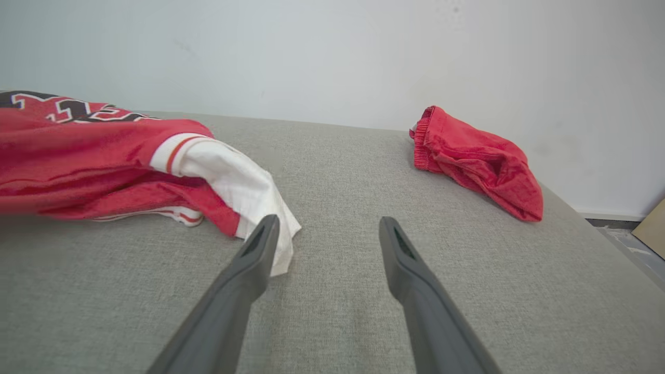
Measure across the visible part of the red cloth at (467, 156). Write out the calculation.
Real span ≈ 14.7 cm
Endpoints: (416, 131), (541, 193)
Span in the image = √((541 − 416)² + (193 − 131)²) = 140 px
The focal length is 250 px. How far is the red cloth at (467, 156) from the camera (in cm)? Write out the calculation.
Depth = focal length × real span ÷ span in the image = 250 × 14.7 ÷ 140 = 26.2 cm
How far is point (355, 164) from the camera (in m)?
0.301
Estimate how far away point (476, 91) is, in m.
0.583
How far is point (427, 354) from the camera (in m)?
0.065
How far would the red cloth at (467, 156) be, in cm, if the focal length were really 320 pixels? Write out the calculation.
Depth = focal length × real span ÷ span in the image = 320 × 14.7 ÷ 140 = 33.6 cm
